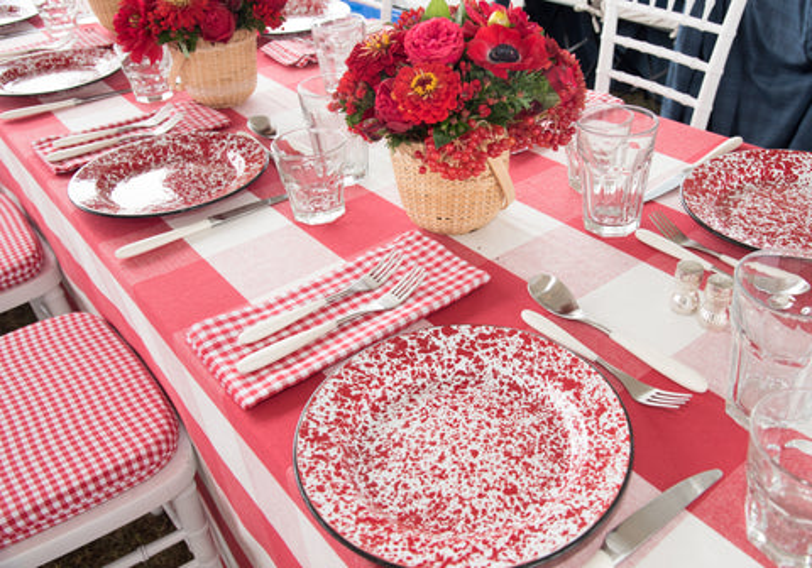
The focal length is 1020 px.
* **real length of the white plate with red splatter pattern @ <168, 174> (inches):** 9.2
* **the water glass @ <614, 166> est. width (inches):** 2.7
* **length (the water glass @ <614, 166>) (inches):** 5.1
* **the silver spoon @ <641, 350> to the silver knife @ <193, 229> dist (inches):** 19.1
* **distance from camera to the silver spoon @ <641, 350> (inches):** 34.1
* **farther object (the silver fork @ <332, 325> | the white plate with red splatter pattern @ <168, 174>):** white plate with red splatter pattern
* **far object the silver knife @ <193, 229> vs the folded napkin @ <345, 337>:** silver knife
